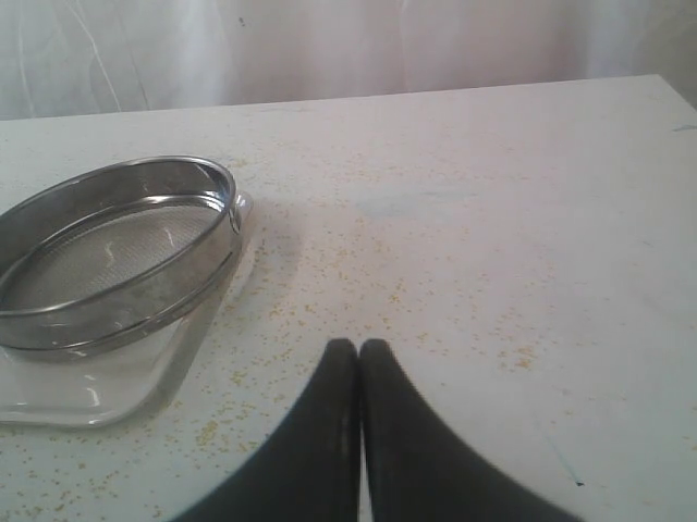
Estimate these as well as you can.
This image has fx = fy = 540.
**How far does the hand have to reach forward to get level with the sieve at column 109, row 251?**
Approx. 33.5 cm.

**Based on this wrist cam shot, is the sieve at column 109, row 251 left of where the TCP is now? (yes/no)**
Yes.

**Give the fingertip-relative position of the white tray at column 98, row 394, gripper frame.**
Left 15.4 cm, then down 13.4 cm, then forward 18.2 cm.

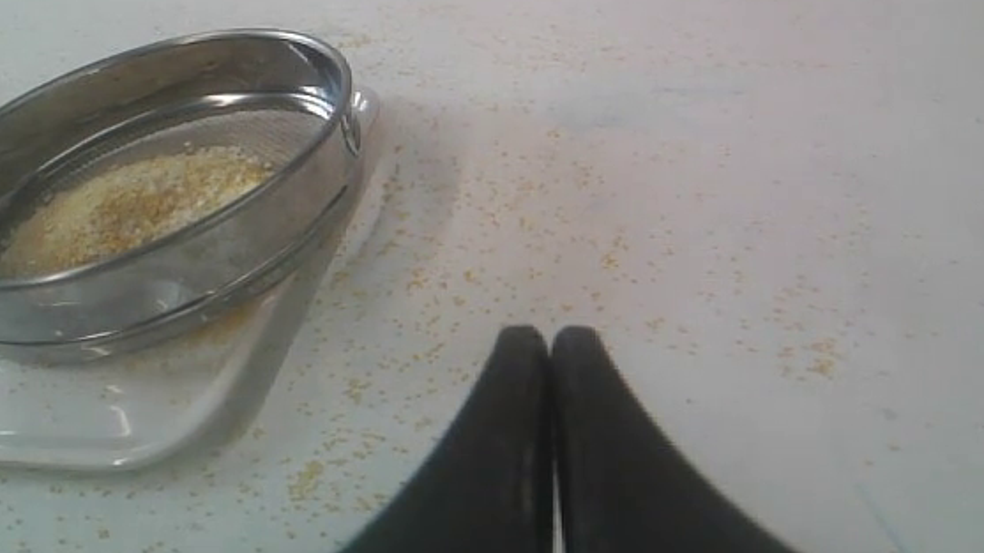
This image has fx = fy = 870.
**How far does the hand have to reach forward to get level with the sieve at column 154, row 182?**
Approx. 30.1 cm.

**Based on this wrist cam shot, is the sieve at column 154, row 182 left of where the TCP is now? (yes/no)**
Yes.

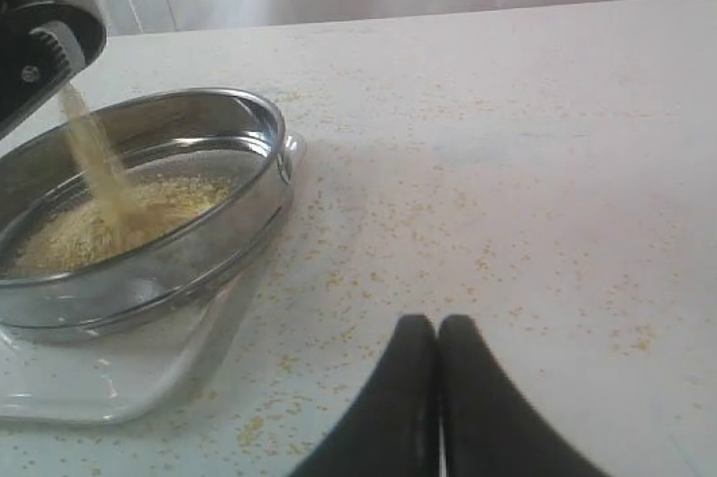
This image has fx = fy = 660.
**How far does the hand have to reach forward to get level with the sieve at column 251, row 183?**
Approx. 24.9 cm.

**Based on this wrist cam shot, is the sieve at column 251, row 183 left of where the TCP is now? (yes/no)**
Yes.

